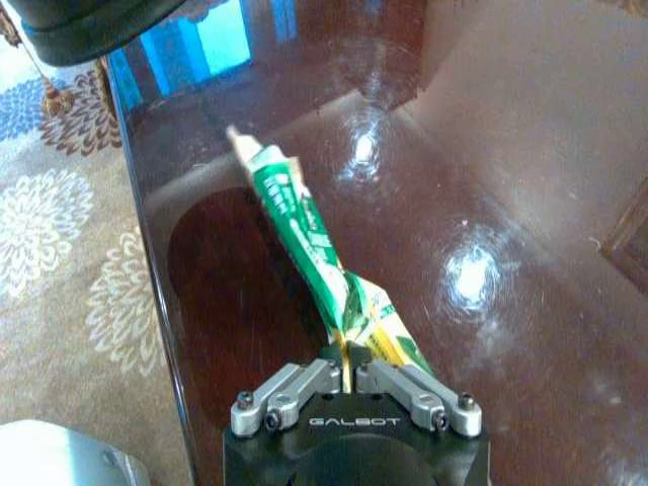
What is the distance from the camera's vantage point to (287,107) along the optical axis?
0.377 meters

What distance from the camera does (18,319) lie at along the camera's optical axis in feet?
3.328

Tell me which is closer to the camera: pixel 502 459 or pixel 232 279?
pixel 502 459

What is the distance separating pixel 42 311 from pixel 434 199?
1.245 metres

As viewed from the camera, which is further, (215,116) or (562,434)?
(215,116)

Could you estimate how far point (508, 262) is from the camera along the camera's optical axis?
264mm

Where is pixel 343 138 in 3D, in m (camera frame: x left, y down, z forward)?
(-0.018, -0.085, 0.347)

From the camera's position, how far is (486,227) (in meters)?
0.282

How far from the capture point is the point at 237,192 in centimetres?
31.7

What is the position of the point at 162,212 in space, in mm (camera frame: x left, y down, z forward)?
(159, -25, 318)

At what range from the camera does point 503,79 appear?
37.1 centimetres

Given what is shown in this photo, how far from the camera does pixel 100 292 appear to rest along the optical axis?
3.499 ft

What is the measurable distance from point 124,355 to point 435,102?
0.991 m

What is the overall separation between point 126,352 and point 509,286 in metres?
1.032

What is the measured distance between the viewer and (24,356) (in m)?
0.947

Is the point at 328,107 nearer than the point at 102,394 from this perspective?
Yes

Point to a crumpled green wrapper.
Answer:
(307, 247)

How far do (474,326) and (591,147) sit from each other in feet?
0.658
